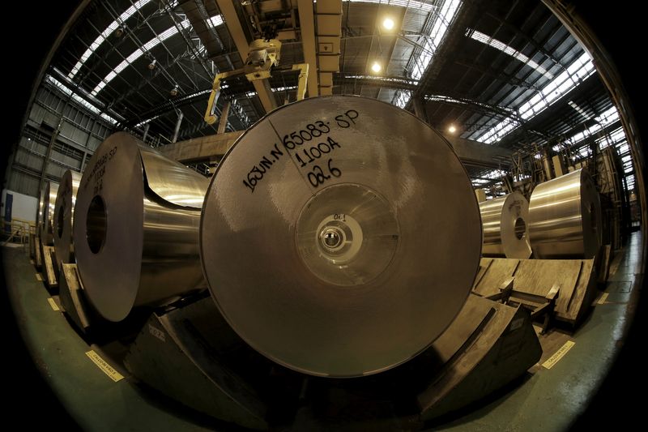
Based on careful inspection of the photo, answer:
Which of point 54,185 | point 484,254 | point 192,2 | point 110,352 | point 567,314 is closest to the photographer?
point 110,352

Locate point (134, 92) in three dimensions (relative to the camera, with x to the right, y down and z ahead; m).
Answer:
(-1.84, -1.19, 1.99)

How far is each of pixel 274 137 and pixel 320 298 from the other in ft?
2.14

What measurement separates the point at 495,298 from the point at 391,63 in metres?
4.34

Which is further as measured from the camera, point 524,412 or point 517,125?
point 517,125

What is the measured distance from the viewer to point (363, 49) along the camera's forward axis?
4.68m

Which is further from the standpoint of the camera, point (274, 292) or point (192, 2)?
point (192, 2)

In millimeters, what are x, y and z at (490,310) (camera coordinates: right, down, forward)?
(884, 499, 1091)

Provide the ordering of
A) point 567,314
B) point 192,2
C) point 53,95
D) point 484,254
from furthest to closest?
point 484,254 > point 192,2 > point 567,314 > point 53,95

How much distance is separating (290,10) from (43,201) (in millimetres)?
3965

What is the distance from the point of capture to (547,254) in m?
2.60

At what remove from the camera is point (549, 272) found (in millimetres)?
2041

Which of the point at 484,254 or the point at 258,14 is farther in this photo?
the point at 484,254

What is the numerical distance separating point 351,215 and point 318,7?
330 cm

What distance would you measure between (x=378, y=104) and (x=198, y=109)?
5.73 m

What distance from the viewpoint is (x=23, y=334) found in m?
0.71

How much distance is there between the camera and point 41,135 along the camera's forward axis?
3.55ft

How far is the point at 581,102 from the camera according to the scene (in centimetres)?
110

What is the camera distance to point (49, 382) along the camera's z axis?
28.4 inches

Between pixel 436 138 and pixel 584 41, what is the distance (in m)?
0.61

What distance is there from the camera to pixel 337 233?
2.87 feet

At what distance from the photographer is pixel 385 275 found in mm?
807

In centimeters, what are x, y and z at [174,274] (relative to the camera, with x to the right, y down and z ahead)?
(-92, 36, 126)
